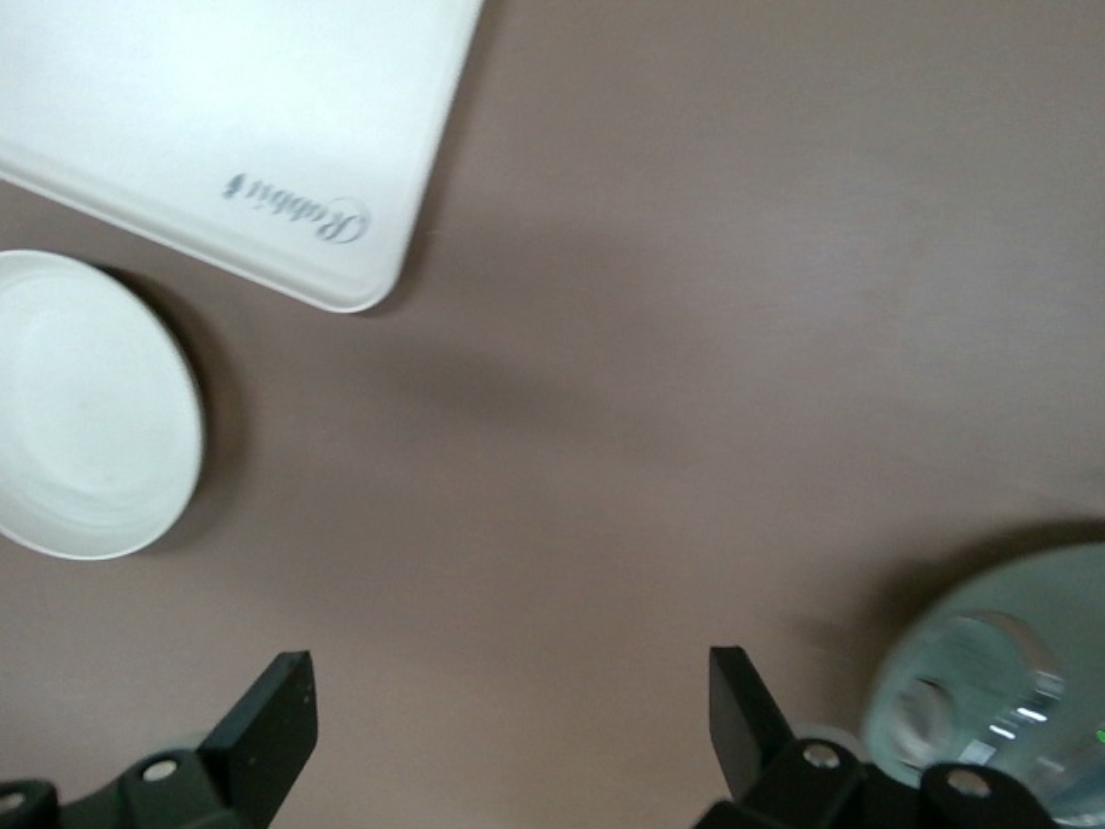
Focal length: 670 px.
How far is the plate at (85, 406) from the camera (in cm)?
43.6
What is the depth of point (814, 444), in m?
0.373
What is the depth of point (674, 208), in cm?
35.5
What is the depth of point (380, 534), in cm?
42.9
